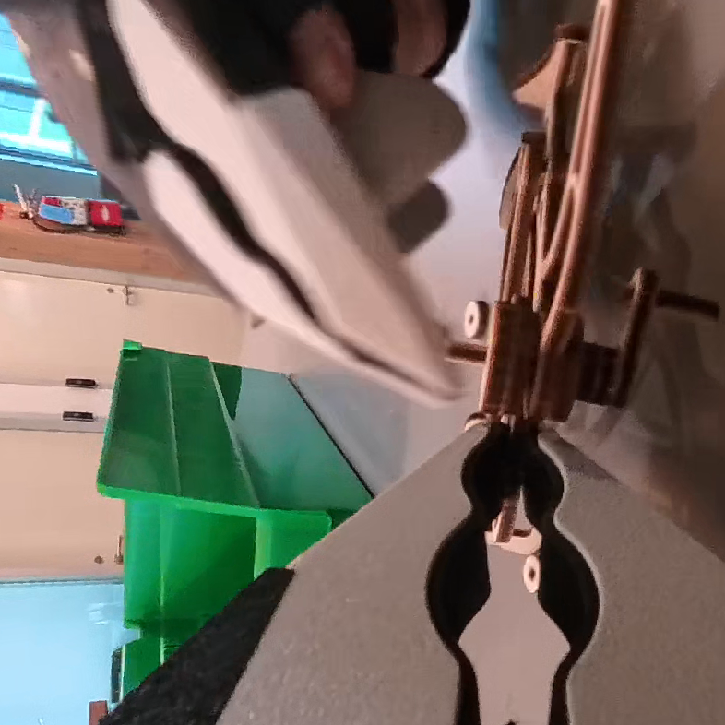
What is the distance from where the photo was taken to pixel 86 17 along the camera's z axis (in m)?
0.190

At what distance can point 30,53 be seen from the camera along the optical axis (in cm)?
23.1

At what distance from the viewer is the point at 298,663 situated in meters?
0.080

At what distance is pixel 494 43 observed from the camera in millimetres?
228

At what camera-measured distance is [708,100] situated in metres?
0.131

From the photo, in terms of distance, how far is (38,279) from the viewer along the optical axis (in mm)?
5422

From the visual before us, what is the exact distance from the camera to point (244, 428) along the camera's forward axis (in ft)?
1.262

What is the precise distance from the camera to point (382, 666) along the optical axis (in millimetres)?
78

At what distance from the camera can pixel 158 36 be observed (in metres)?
0.168
